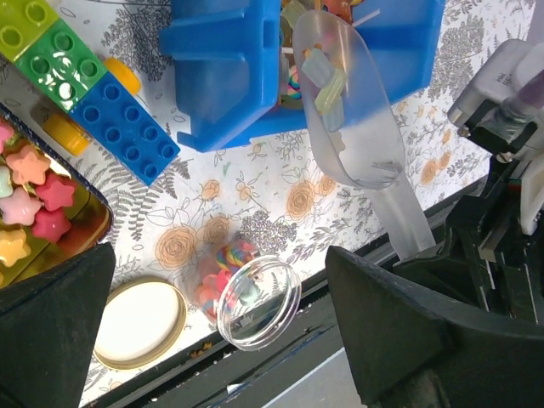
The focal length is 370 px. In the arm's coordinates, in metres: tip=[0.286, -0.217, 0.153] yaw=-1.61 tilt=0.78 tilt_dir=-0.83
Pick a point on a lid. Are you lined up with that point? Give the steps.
Lid: pixel (146, 312)
Going straight down, the gripper lands at: (104, 177)
Error right in the image ~ 0.024 m
Error up in the image ~ -0.125 m
Image right, in the arm's axes = (cos(yaw), sin(yaw)) = (cos(-1.61), sin(-1.61)) = (-0.039, -0.999)
Image up, in the arm's axes = (-sin(yaw), cos(yaw)) = (0.999, -0.039)
Move = error right * image right + error up * image up = 0.024 * (-0.039, -0.999) + (-0.125) * (0.999, -0.039) = (-0.126, -0.019) m
Target = tip + move = (0.286, -0.217) + (-0.126, -0.019) = (0.160, -0.236) m
Length of the move = sqrt((-0.126)**2 + (-0.019)**2) = 0.127 m
Lined up (within 0.02 m)? 0.127 >= 0.02, so no
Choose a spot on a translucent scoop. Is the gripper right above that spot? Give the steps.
Translucent scoop: pixel (359, 153)
Going straight down, the gripper lands at: (104, 177)
Error right in the image ~ 0.139 m
Error up in the image ~ 0.019 m
Image right, in the arm's axes = (cos(yaw), sin(yaw)) = (cos(-1.61), sin(-1.61)) = (-0.039, -0.999)
Image up, in the arm's axes = (-sin(yaw), cos(yaw)) = (0.999, -0.039)
Move = error right * image right + error up * image up = 0.139 * (-0.039, -0.999) + 0.019 * (0.999, -0.039) = (0.014, -0.140) m
Target = tip + move = (0.286, -0.217) + (0.014, -0.140) = (0.300, -0.357) m
Length of the move = sqrt(0.014**2 + (-0.140)**2) = 0.141 m
Lined up (within 0.02 m)? 0.141 >= 0.02, so no
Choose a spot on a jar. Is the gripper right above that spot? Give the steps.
Jar: pixel (241, 286)
Going straight down, the gripper lands at: (104, 177)
Error right in the image ~ 0.093 m
Error up in the image ~ -0.101 m
Image right, in the arm's axes = (cos(yaw), sin(yaw)) = (cos(-1.61), sin(-1.61)) = (-0.039, -0.999)
Image up, in the arm's axes = (-sin(yaw), cos(yaw)) = (0.999, -0.039)
Move = error right * image right + error up * image up = 0.093 * (-0.039, -0.999) + (-0.101) * (0.999, -0.039) = (-0.105, -0.089) m
Target = tip + move = (0.286, -0.217) + (-0.105, -0.089) = (0.181, -0.306) m
Length of the move = sqrt((-0.105)**2 + (-0.089)**2) = 0.138 m
Lined up (within 0.02 m)? 0.138 >= 0.02, so no
